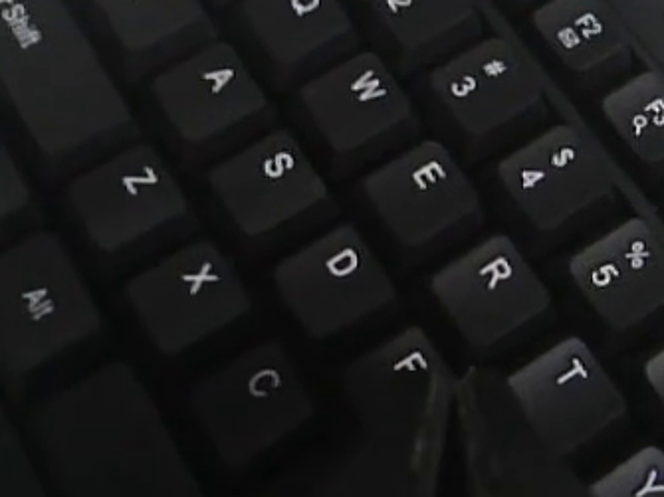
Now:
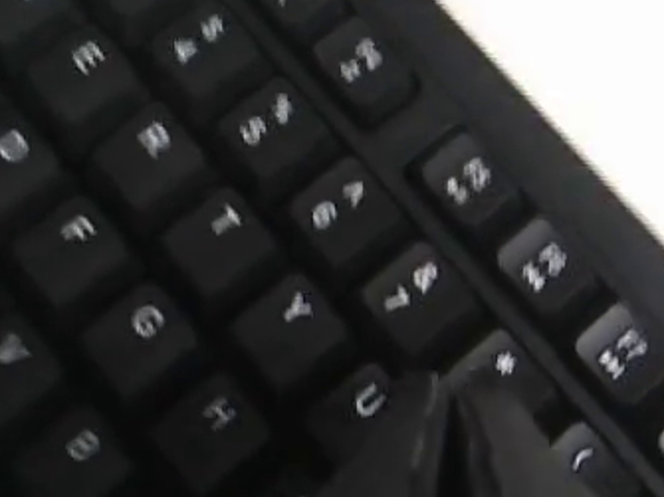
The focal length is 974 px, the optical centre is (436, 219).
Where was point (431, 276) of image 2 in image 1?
out of view
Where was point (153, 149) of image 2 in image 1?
[494, 281]
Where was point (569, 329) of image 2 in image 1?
out of view
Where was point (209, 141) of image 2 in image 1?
[552, 277]
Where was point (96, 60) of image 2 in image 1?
[435, 172]
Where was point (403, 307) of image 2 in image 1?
out of view
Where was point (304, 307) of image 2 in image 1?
[658, 489]
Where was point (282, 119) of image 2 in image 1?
[637, 263]
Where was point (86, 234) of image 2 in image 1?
[418, 372]
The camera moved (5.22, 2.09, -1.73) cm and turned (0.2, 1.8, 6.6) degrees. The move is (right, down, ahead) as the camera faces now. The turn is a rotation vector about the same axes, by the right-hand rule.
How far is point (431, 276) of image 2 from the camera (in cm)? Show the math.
Match in image 1: out of view, so can't triangulate
Depth by eye ≈ 15.8 cm
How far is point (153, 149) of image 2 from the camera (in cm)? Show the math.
Match in image 1: (494, 281)
Lens distortion: small
With the camera's turn undone = (494, 281) rotated by (-0.2, -1.8, -6.6) degrees = (470, 279)
Disparity in x = 470 − 153 = 317 px
Pixels from centre = 470 − 436 = 34 px
Depth = (focal length × move right − pixels from centre × move ahead) ÷ disparity = (974 × 5.22 − 34 × (-1.73)) ÷ 317 = (5084.28 − (-58.82)) ÷ 317 = 5143.1 ÷ 317 = 16.2 cm
